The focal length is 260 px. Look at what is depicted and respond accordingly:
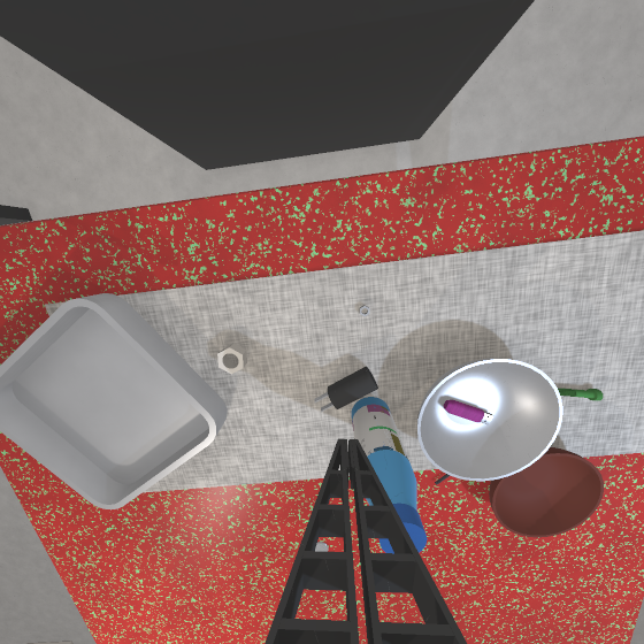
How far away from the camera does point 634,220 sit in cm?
23.9

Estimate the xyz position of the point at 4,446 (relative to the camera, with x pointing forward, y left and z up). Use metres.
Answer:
(0.323, 0.392, -0.154)

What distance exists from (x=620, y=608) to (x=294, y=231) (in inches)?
26.85

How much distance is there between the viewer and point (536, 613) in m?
0.381

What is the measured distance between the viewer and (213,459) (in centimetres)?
31.8

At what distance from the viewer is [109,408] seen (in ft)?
0.979

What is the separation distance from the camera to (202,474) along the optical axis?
32.4 centimetres

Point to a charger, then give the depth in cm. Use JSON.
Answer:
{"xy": [350, 389], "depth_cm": 26.0}

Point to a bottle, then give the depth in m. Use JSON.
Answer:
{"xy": [389, 464], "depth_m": 0.200}

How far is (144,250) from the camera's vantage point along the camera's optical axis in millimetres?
256

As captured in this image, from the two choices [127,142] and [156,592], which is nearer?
[156,592]

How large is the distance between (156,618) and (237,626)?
0.124 m

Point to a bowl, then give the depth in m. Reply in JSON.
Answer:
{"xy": [511, 424], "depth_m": 0.282}

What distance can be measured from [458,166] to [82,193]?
1.463 m

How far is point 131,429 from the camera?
305mm

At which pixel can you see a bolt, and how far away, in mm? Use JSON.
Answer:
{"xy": [582, 393], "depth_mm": 273}

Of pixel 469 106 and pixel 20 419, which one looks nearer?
pixel 20 419

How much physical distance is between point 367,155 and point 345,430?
3.527 feet

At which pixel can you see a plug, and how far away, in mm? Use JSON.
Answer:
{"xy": [467, 412], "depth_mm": 276}

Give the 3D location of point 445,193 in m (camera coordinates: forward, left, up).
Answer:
(0.237, -0.112, 0.116)

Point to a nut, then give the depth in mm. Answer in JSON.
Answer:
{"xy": [230, 365], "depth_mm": 277}

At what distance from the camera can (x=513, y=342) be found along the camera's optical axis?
0.270m

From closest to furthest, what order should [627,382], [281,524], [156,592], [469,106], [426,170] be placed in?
[426,170] < [627,382] < [281,524] < [156,592] < [469,106]
